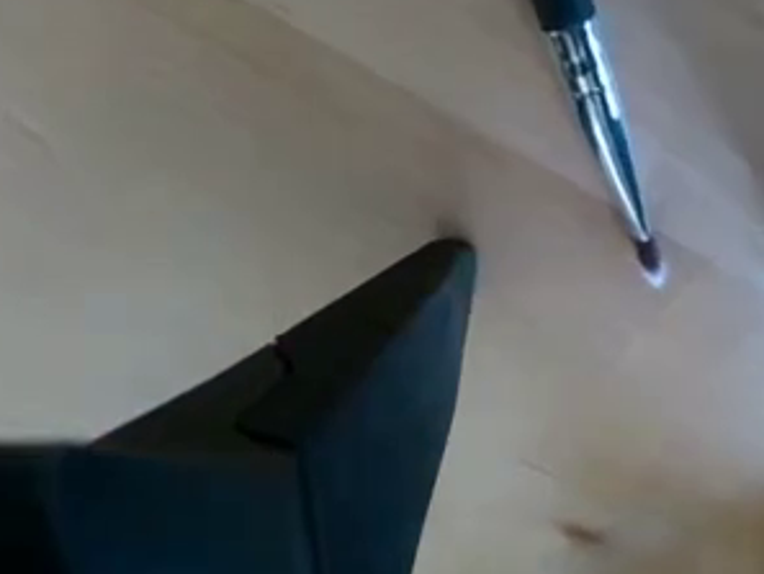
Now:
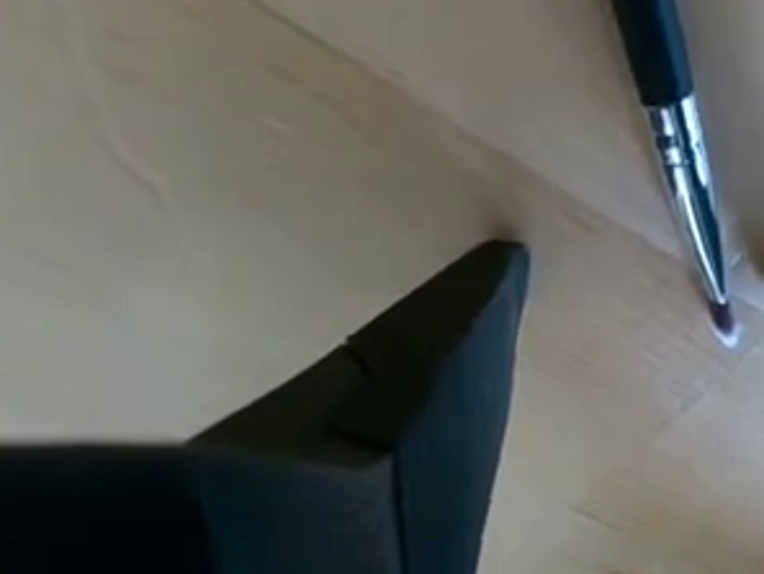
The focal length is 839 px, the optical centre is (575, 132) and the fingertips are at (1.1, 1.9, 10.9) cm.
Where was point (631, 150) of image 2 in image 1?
[548, 89]
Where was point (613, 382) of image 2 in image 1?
[546, 329]
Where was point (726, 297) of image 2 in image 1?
[649, 234]
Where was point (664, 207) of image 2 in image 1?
[582, 144]
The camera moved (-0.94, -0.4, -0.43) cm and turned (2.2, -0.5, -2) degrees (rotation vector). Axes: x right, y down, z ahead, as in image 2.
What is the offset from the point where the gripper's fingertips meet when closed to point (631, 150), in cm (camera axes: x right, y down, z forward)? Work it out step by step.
In image 1: (548, 89)
Lens distortion: small
Corrected for the turn = (548, 89) rotated by (-2.2, 0.5, 2) degrees = (556, 120)
Disparity in x = 556 - 631 = -75 px
Pixels from centre = 556 - 575 = -19 px
Depth = (focal length * move right - pixels from centre * move ahead) / disparity = (839 * (-0.94) - (-19) * (-0.43)) / (-75) = (-788.66 - 8.17) / (-75) = -796.83 / (-75) = 10.6 cm
Right of the camera = (x - centre x) * depth / focal length = (631 - 575) * 10.6 / 839 = 0.7 cm
Down from the camera = (y - centre y) * depth / focal length = (150 - 132) * 10.6 / 839 = 0.2 cm
Offset = (right, down, depth) - fingertips = (0.7, 0.2, 10.6) - (1.1, 1.9, 10.9) = (-0.4, -1.7, -0.3) cm
Between the fingers? maybe
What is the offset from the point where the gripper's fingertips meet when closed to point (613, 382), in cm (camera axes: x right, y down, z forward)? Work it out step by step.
In image 1: (546, 329)
Lens distortion: small
Corrected for the turn = (546, 329) rotated by (-2.2, 0.5, 2) degrees = (546, 362)
Disparity in x = 546 - 613 = -67 px
Pixels from centre = 546 - 575 = -29 px
Depth = (focal length * move right - pixels from centre * move ahead) / disparity = (839 * (-0.94) - (-29) * (-0.43)) / (-67) = (-788.66 - 12.47) / (-67) = -801.13 / (-67) = 12.0 cm
Right of the camera = (x - centre x) * depth / focal length = (613 - 575) * 12.0 / 839 = 0.5 cm
Down from the camera = (y - centre y) * depth / focal length = (382 - 132) * 12.0 / 839 = 3.6 cm
Offset = (right, down, depth) - fingertips = (0.5, 3.6, 12.0) - (1.1, 1.9, 10.9) = (-0.6, 1.7, 1.1) cm
Between the fingers? no
